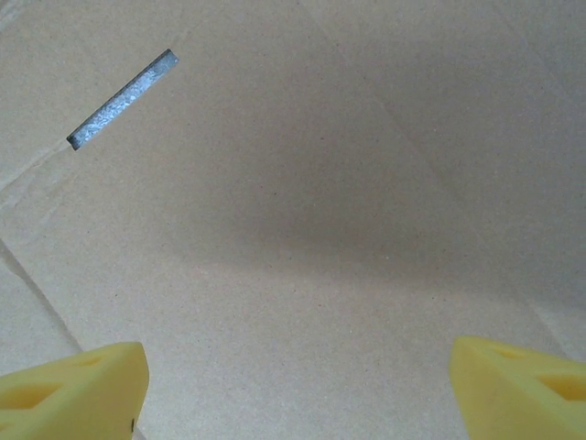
remaining gripper advance to the cardboard at 341,192	6.1 cm
alignment offset from the gripper's centerline to the cardboard at 341,192	1.7 cm to the right; 2.2 cm up
